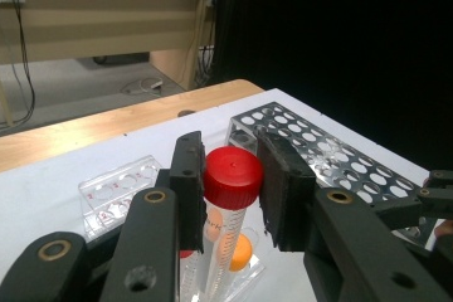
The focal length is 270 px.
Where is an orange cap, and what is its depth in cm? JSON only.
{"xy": [243, 254], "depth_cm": 15.7}
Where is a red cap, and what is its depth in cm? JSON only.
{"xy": [233, 171], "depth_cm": 9.4}
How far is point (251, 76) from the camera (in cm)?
144.5
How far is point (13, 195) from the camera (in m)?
0.30
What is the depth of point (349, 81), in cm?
104.2
